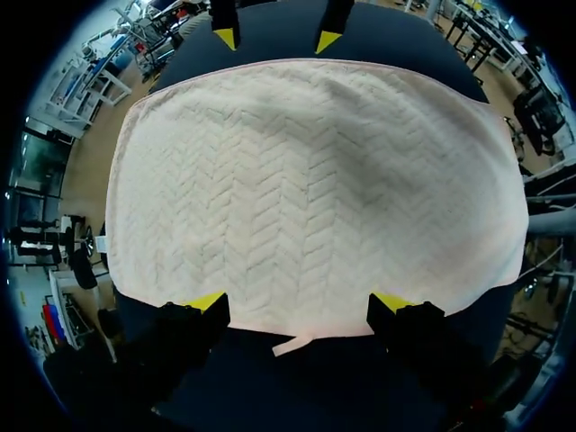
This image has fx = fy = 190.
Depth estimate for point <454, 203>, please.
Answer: 15.9 centimeters
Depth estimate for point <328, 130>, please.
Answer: 17.8 centimeters
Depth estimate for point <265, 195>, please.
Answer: 17.9 centimeters
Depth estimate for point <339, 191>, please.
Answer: 17.4 centimeters
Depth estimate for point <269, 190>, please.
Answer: 17.9 centimeters
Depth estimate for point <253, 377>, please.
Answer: 16.7 centimeters
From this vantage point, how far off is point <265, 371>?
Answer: 16.7 centimeters
